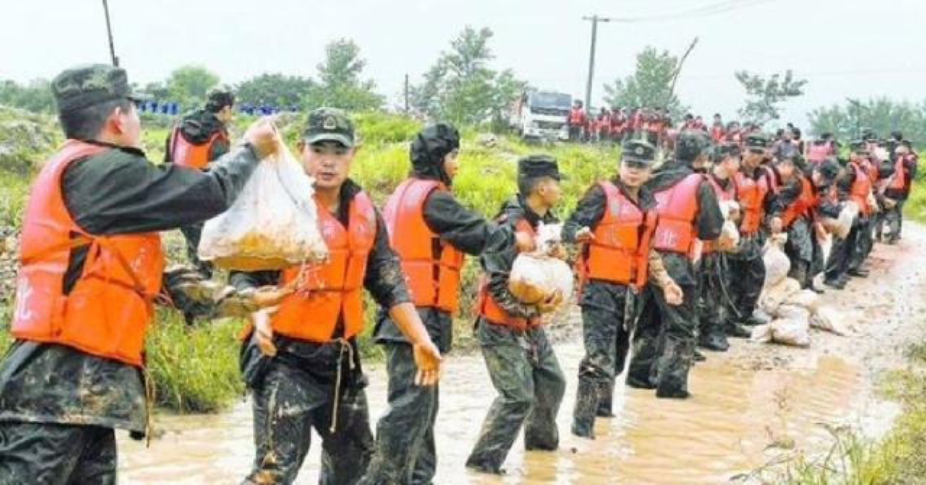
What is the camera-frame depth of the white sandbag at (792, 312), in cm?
1150.8
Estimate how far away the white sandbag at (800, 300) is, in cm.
1178.1
